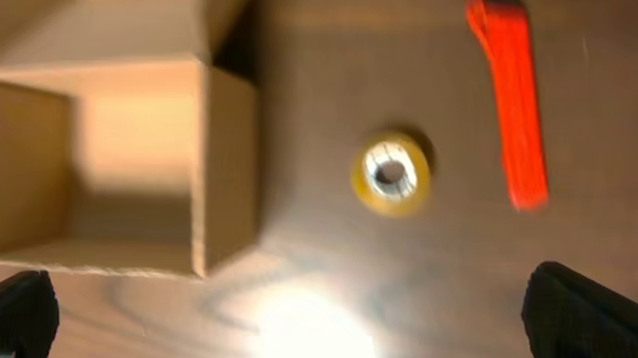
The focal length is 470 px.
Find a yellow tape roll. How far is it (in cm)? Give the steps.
Location: (390, 173)
Edges: (365, 148), (420, 203)
Span in pixels = sqrt((420 - 365)**2 + (203 - 148)**2) = 78 px
True span ~ 5.4 cm
Depth = focal length * true span / span in pixels = 470 * 5.4 / 78 = 32.5 cm
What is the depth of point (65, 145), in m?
0.43
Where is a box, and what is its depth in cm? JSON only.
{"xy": [112, 173], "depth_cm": 42.3}
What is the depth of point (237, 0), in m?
0.38
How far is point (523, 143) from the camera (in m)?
0.32
